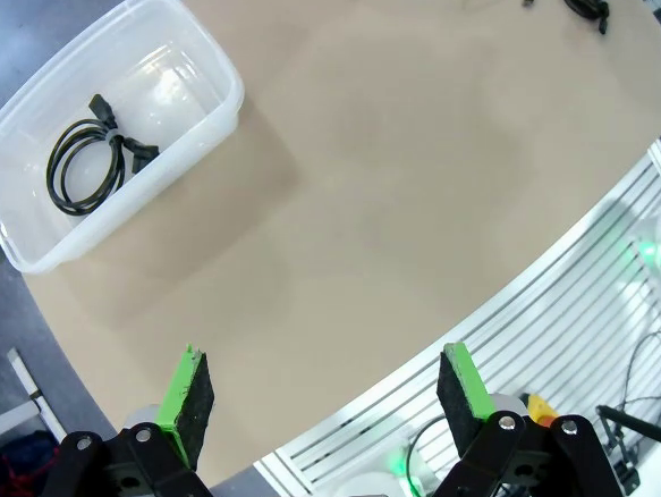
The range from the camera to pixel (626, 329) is 663 millimeters.
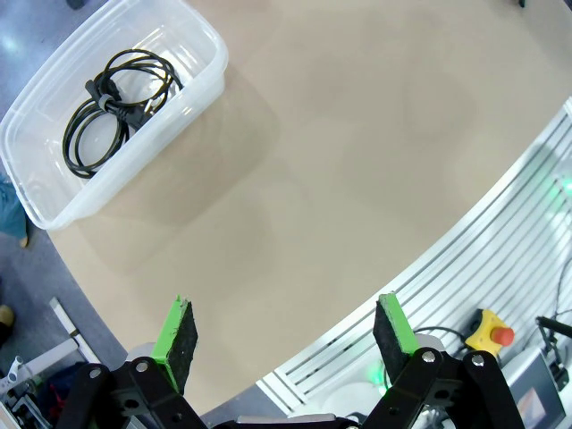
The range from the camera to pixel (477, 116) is 436 millimeters.
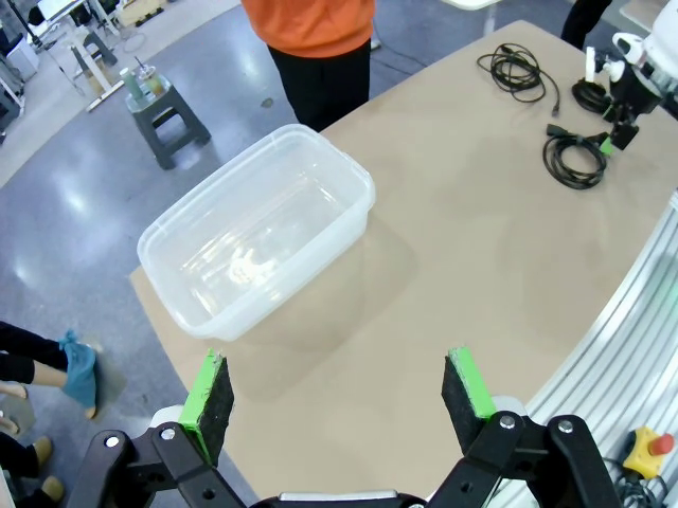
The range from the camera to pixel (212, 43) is 2644 millimeters.
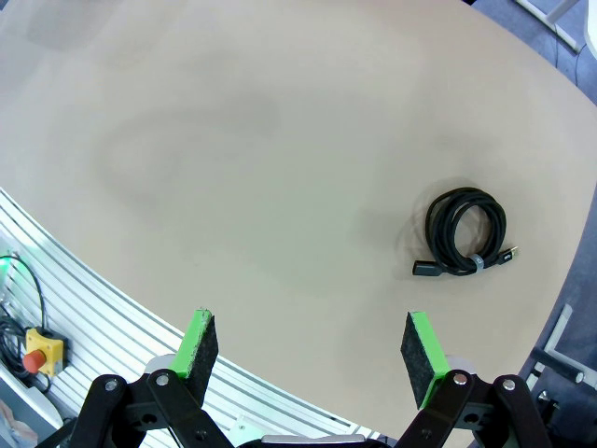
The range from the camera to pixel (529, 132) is 376 millimeters.
